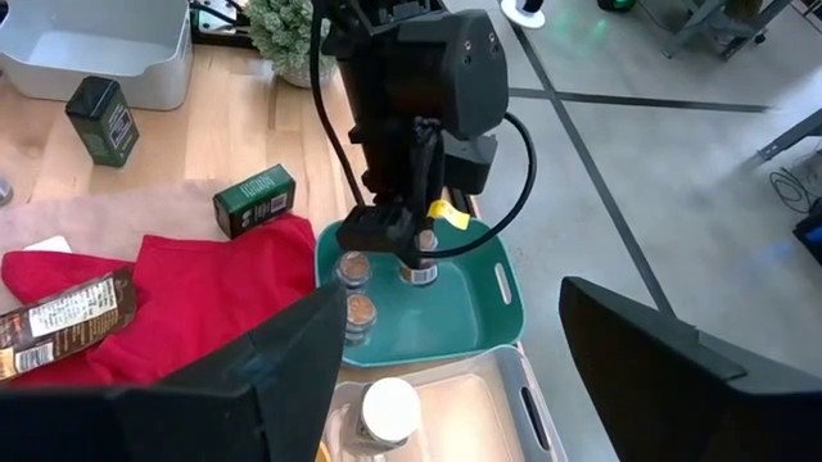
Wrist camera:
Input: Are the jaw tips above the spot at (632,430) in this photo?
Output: Yes.
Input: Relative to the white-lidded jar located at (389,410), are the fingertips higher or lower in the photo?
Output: Higher.
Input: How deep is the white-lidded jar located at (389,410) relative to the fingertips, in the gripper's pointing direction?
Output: 6.1 inches.
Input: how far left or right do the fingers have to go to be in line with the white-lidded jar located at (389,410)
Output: Left 1.1 inches.
